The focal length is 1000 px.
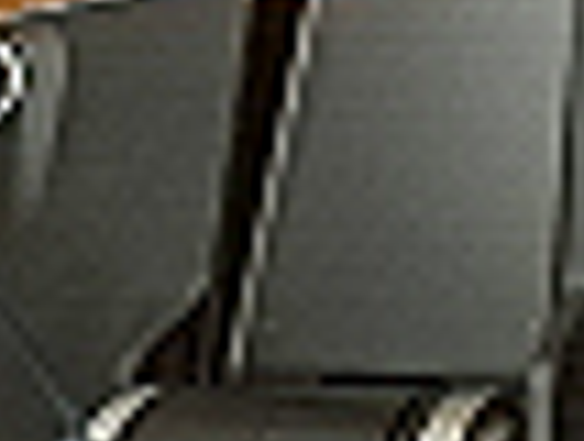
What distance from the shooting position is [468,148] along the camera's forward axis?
50.8cm

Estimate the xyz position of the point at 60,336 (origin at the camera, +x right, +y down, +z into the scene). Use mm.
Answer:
(-119, 63, 568)

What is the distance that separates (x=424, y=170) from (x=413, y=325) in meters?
0.084

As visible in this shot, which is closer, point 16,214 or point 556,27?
point 556,27

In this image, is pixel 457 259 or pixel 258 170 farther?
pixel 258 170

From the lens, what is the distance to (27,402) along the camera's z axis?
1.867ft

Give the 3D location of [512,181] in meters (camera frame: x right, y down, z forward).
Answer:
(0.109, -0.020, 0.485)

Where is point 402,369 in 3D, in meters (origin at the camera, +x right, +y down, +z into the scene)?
(0.053, 0.072, 0.480)

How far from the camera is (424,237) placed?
502 millimetres

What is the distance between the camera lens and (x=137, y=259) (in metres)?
0.555

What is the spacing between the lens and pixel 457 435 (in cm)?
34.7

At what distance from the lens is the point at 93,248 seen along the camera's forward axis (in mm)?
574

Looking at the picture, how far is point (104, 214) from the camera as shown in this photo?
577 mm

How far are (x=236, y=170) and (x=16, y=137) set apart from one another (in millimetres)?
150

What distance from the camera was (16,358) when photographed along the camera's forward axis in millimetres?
583

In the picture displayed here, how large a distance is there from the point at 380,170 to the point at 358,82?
2.33 inches

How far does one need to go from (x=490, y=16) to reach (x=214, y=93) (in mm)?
154

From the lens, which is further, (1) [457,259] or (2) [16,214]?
(2) [16,214]

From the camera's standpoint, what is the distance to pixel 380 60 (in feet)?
1.839

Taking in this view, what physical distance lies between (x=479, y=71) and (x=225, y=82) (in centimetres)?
13.6

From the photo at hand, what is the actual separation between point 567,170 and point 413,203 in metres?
0.097
